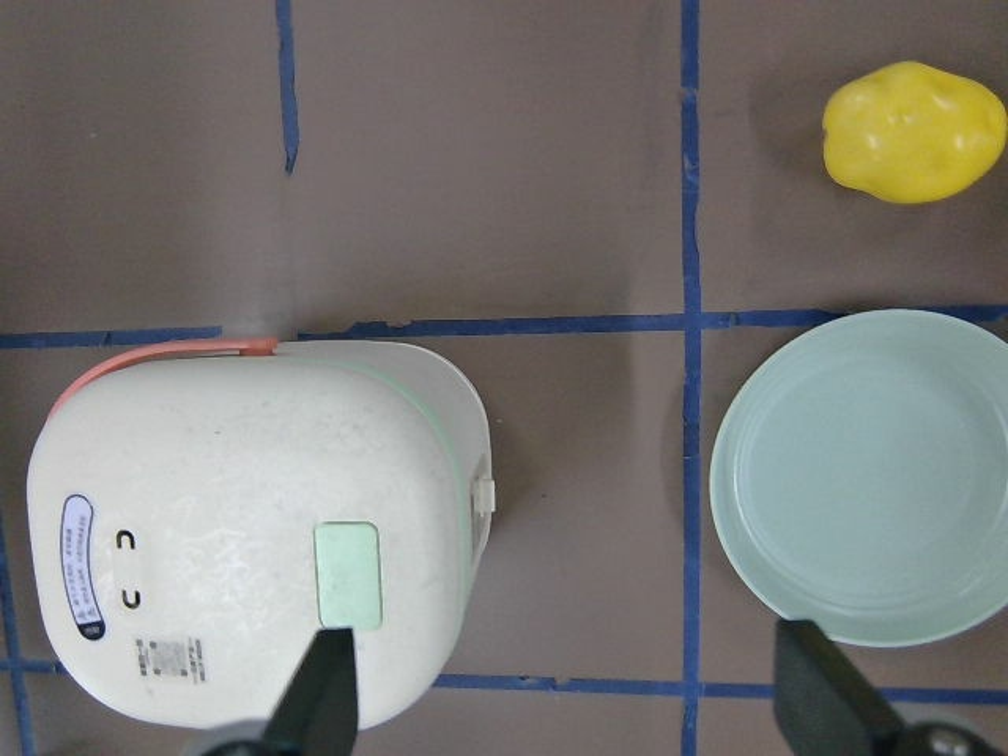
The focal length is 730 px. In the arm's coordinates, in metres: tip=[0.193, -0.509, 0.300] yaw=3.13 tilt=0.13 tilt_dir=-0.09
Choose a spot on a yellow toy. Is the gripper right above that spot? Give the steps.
Yellow toy: at (914, 129)
Where the gripper would land: (588, 429)
Error right in the image ~ 0.168 m
Error up in the image ~ 0.164 m
Image right, in the arm's axes = (cos(yaw), sin(yaw)) = (cos(3.13), sin(3.13)) = (-1.000, 0.012)
Image up, in the arm's axes = (-sin(yaw), cos(yaw)) = (-0.012, -1.000)
Move = error right * image right + error up * image up = 0.168 * (-1.000, 0.012) + 0.164 * (-0.012, -1.000) = (-0.170, -0.162) m
New position = tip + move = (0.193, -0.509) + (-0.170, -0.162) = (0.023, -0.671) m
Length of the move = sqrt((-0.170)**2 + (-0.162)**2) = 0.235 m
Lined up (within 0.02 m)? 0.235 >= 0.02, so no
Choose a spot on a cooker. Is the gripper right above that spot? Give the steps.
Cooker: at (237, 520)
Where the gripper would land: (588, 429)
Error right in the image ~ -0.137 m
Error up in the image ~ -0.008 m
Image right, in the arm's axes = (cos(yaw), sin(yaw)) = (cos(3.13), sin(3.13)) = (-1.000, 0.012)
Image up, in the arm's axes = (-sin(yaw), cos(yaw)) = (-0.012, -1.000)
Move = error right * image right + error up * image up = -0.137 * (-1.000, 0.012) + (-0.008) * (-0.012, -1.000) = (0.137, 0.006) m
New position = tip + move = (0.193, -0.509) + (0.137, 0.006) = (0.330, -0.503) m
Length of the move = sqrt(0.137**2 + 0.006**2) = 0.137 m
Lined up (within 0.02 m)? 0.137 >= 0.02, so no
